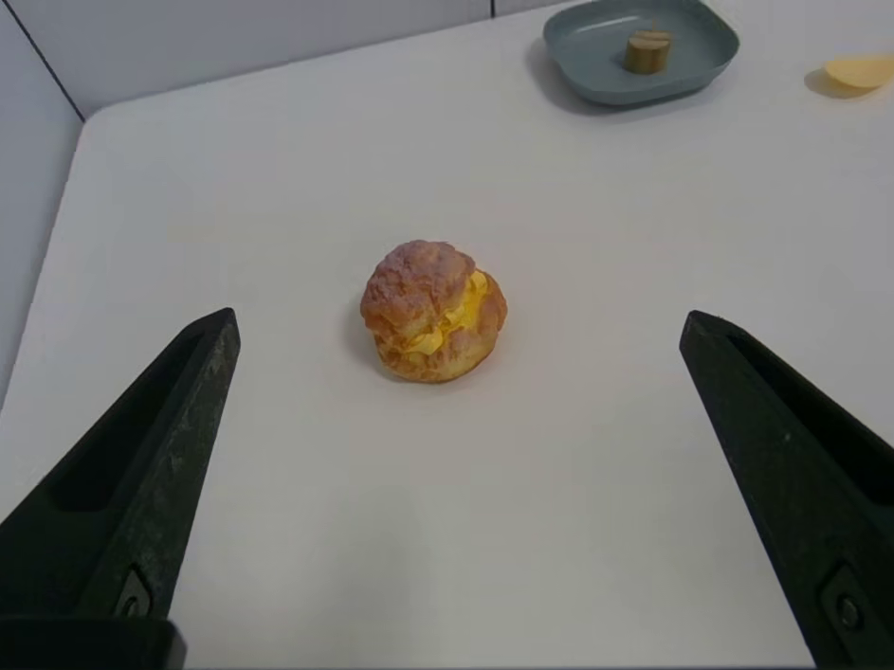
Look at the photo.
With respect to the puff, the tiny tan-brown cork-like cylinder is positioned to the right in the frame.
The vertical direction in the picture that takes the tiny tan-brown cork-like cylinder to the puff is down.
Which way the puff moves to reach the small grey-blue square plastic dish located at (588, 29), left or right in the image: right.
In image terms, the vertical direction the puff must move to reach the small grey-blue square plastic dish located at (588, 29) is up.
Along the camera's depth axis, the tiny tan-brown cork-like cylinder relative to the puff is farther.
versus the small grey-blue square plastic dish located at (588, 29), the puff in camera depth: closer
